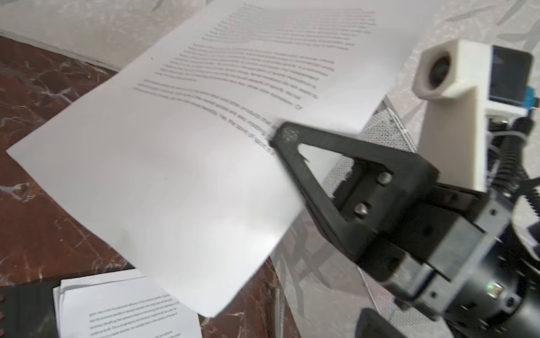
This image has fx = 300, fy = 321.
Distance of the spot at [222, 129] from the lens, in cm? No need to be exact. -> Estimated at 20 cm.
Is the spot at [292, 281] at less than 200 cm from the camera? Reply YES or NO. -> YES
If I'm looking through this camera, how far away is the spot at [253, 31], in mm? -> 267 mm.
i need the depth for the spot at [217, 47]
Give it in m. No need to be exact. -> Close to 0.26 m.
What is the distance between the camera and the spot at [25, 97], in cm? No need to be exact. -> I'd say 35 cm.
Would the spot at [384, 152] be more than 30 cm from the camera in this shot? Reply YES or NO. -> NO
